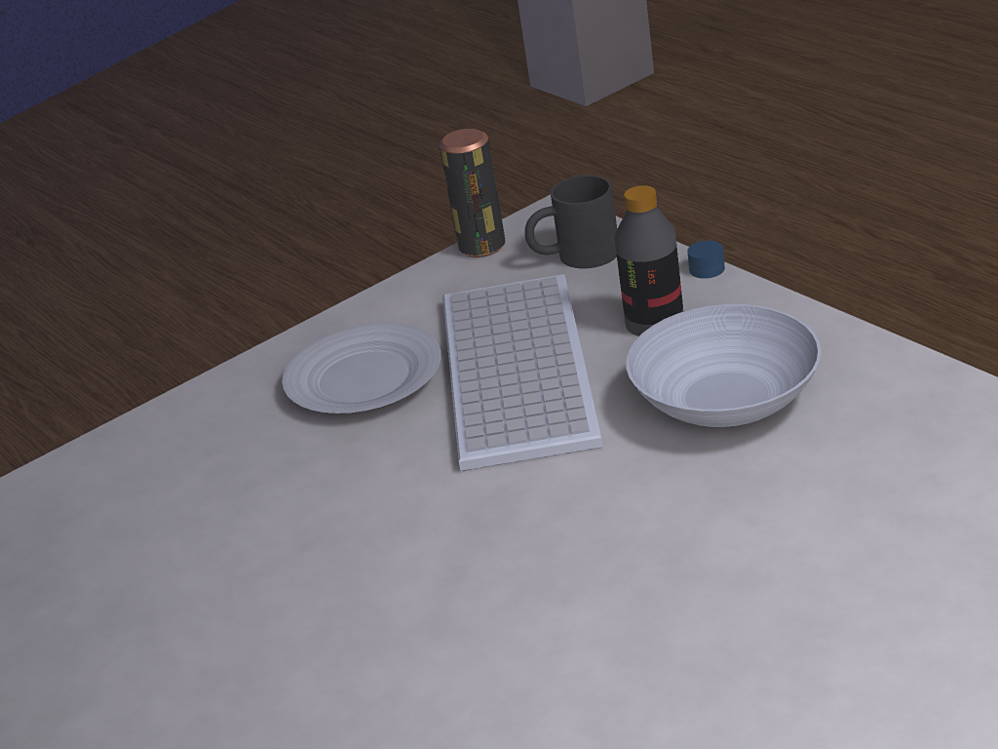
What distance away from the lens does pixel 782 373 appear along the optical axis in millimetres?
1538

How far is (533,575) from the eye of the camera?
53.81 inches

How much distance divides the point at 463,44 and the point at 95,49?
110.4 centimetres

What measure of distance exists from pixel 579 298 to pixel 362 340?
9.00 inches

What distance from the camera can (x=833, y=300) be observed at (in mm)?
3262

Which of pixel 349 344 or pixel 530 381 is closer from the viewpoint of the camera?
pixel 530 381

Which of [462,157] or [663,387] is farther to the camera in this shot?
[462,157]

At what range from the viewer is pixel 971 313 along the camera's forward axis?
10.343 ft

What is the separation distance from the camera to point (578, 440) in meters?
1.494

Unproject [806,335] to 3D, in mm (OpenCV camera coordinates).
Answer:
(282, -35, 1525)

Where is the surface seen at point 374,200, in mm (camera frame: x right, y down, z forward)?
(-293, -411, 3931)

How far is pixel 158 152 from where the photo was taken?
14.283 feet

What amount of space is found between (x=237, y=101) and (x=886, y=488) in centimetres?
343.8

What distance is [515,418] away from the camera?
153.2 centimetres

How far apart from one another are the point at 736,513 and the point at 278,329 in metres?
2.212

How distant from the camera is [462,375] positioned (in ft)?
5.261
